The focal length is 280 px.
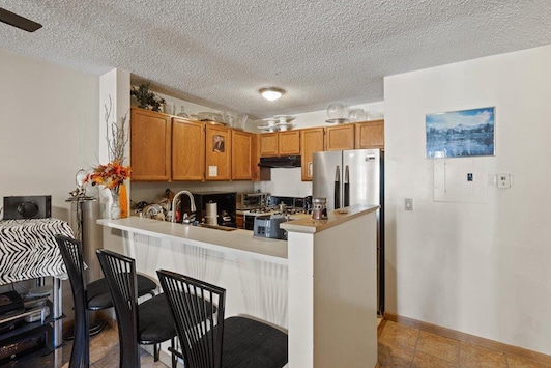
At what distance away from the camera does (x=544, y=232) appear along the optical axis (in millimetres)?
2128

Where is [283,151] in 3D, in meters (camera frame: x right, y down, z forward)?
(0.14, -0.51, 4.36)

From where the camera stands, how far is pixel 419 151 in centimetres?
266

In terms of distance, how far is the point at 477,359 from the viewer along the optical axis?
2.20 metres

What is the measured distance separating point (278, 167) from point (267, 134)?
1.91 feet

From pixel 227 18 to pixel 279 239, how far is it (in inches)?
60.2

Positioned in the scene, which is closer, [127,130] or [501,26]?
[501,26]

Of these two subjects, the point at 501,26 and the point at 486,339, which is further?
the point at 486,339

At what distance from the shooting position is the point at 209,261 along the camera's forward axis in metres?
1.94

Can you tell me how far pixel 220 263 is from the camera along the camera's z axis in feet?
6.20

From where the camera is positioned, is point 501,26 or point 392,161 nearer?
point 501,26

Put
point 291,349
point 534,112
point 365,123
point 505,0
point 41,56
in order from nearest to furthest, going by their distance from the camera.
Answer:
point 291,349 → point 505,0 → point 534,112 → point 41,56 → point 365,123

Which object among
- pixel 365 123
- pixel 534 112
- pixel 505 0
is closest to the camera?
pixel 505 0

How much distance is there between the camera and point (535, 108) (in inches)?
84.0

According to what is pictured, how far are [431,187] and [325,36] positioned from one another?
67.4 inches

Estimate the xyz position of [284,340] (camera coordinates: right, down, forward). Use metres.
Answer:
(0.05, 0.76, 1.36)

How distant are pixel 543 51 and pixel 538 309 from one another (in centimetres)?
211

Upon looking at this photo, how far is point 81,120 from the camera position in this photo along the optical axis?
291 cm

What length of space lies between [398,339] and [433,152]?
1.78 meters

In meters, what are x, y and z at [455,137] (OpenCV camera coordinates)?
(1.68, -0.44, 2.47)

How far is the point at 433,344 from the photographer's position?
7.91ft

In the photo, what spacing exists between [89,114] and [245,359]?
291 cm

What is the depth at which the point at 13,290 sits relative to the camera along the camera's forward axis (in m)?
2.40
